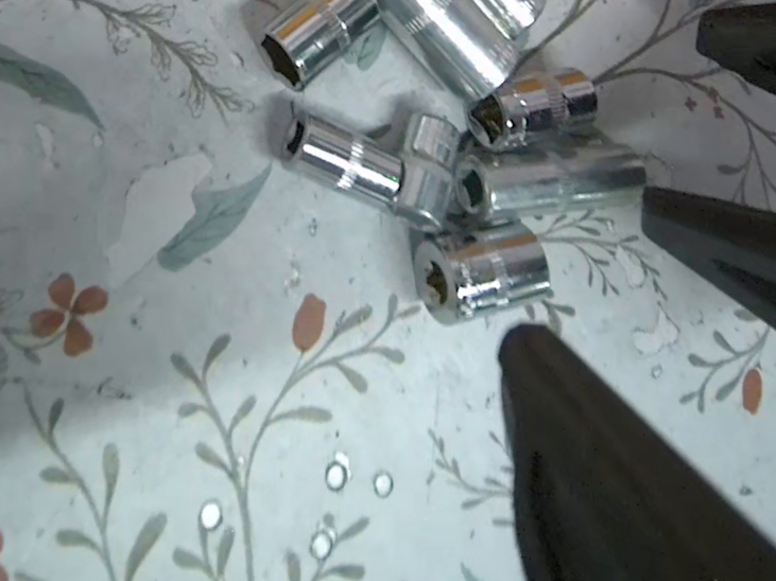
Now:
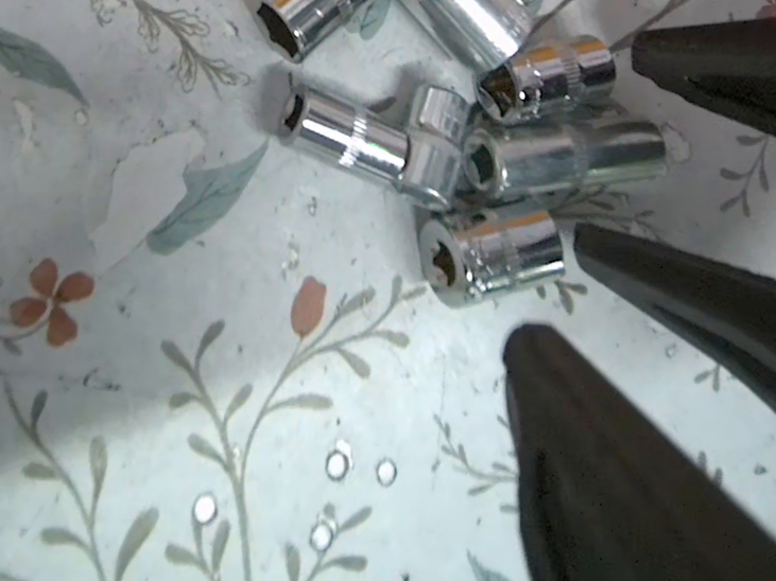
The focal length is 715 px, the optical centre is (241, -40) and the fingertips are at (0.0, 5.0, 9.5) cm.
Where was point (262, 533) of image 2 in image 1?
[265, 541]
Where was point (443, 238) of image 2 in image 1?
[436, 258]
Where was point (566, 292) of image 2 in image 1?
[554, 313]
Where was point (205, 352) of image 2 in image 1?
[211, 364]
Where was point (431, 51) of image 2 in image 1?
[424, 81]
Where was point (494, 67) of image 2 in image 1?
[483, 96]
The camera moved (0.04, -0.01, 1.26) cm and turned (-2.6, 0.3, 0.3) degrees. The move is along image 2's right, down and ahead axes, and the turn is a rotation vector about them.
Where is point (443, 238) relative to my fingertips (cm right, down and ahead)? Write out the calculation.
Match in image 1: (436, 258)
Lens distortion: small, but non-square pixels can throw off triangulation
Depth ≈ 15.7 cm
Right of the camera ≈ 4.5 cm
Down from the camera ≈ 5.7 cm
From the fingertips = (right, down, depth) - fingertips = (4.5, 5.7, 15.7) - (0.0, 5.0, 9.5) = (4.5, 0.7, 6.2) cm
Between the fingers? no
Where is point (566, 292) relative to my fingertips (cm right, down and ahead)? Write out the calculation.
Match in image 1: (554, 313)
Lens distortion: small, but non-square pixels can throw off triangulation
Depth ≈ 16.9 cm
Right of the camera ≈ 7.7 cm
Down from the camera ≈ 7.4 cm
From the fingertips = (right, down, depth) - fingertips = (7.7, 7.4, 16.9) - (0.0, 5.0, 9.5) = (7.7, 2.4, 7.4) cm
Between the fingers? no
